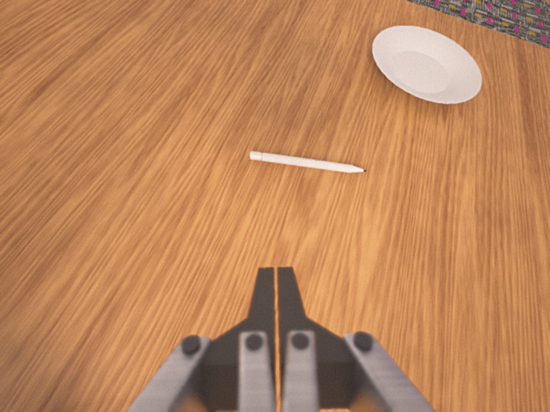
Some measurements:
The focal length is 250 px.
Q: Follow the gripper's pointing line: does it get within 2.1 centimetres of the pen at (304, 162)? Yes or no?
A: No
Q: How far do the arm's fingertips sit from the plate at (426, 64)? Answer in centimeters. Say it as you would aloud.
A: Thirty-eight centimetres
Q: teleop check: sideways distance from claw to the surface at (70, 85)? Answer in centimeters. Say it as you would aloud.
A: Left twenty-one centimetres
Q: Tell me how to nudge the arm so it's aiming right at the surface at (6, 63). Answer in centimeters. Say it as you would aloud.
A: Left twenty-eight centimetres, up eleven centimetres
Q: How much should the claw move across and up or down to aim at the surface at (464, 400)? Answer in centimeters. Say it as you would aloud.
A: Right fourteen centimetres, down thirteen centimetres
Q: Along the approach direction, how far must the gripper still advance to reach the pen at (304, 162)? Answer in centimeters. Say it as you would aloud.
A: Sixteen centimetres
